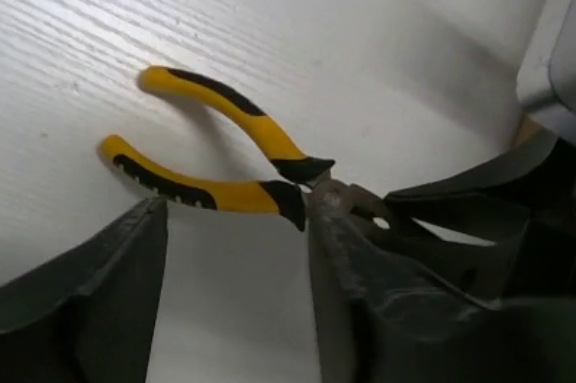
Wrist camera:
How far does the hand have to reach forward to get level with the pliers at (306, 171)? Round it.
0.06 meters
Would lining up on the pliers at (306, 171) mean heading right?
Yes
